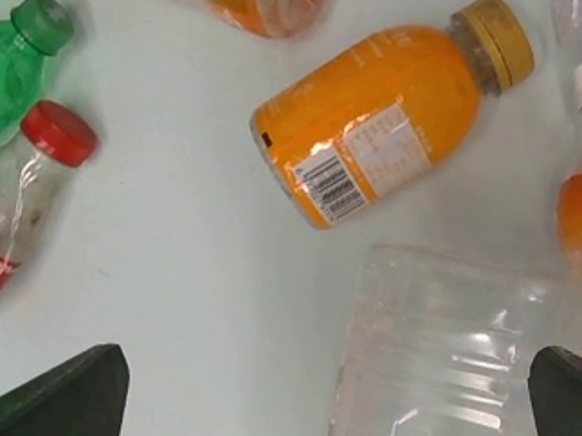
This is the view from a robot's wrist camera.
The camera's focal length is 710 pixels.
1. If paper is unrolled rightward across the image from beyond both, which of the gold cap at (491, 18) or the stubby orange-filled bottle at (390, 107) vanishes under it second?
the gold cap
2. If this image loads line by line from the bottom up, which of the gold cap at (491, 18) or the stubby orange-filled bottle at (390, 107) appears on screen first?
the stubby orange-filled bottle
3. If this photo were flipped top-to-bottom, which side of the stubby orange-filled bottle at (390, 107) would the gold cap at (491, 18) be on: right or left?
right
